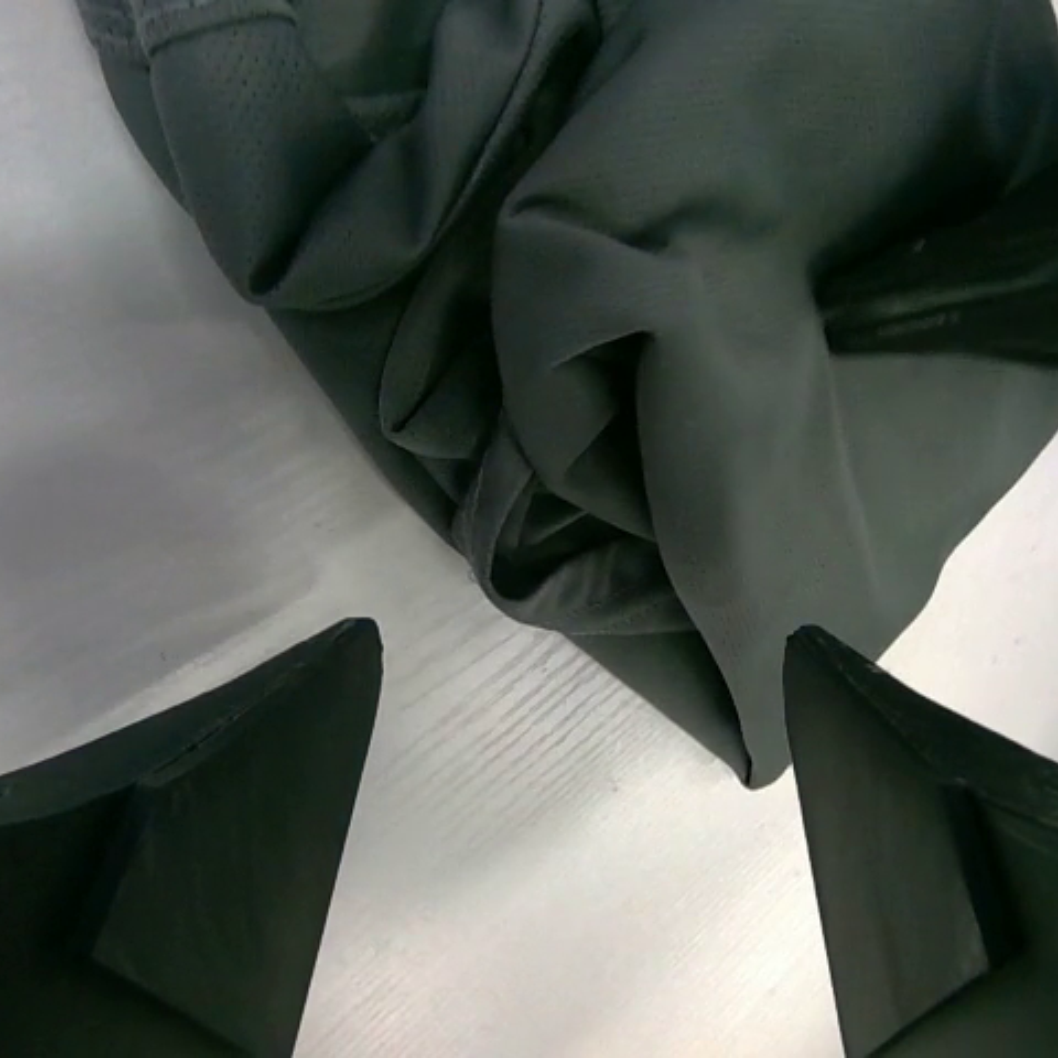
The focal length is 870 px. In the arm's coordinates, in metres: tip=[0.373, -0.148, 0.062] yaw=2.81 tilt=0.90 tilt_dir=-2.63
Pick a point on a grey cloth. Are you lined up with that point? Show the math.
Grey cloth: pixel (536, 230)
Where the gripper would land if it went straight down: (516, 612)
Error right in the image: about -0.007 m (measured parallel to the ground, though from here the point appears right of the landing spot)
Error up in the image: about 0.067 m
Image right, in the arm's axes = (cos(yaw), sin(yaw)) = (cos(2.81), sin(2.81)) = (-0.946, 0.326)
Image up, in the arm's axes = (-sin(yaw), cos(yaw)) = (-0.326, -0.946)
Move = error right * image right + error up * image up = -0.007 * (-0.946, 0.326) + 0.067 * (-0.326, -0.946) = (-0.015, -0.066) m
Goal = tip + move = (0.373, -0.148) + (-0.015, -0.066) = (0.358, -0.214) m
Length of the move = sqrt((-0.015)^2 + (-0.066)^2) = 0.068 m
Lined up (within 0.02 m)? 0.068 >= 0.02, so no
